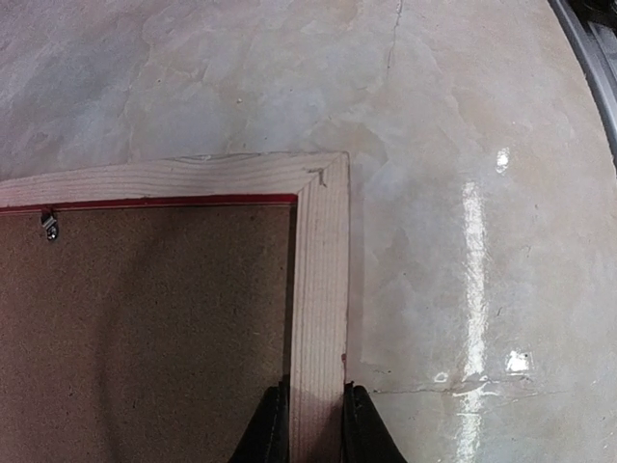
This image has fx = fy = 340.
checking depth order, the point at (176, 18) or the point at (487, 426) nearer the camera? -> point at (487, 426)
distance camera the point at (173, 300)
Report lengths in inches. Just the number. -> 4.5
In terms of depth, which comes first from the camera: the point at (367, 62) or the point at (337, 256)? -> point at (337, 256)
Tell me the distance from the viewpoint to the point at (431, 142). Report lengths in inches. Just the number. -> 4.9
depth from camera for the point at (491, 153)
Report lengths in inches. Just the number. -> 4.7
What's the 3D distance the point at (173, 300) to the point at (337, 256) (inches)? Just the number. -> 2.4
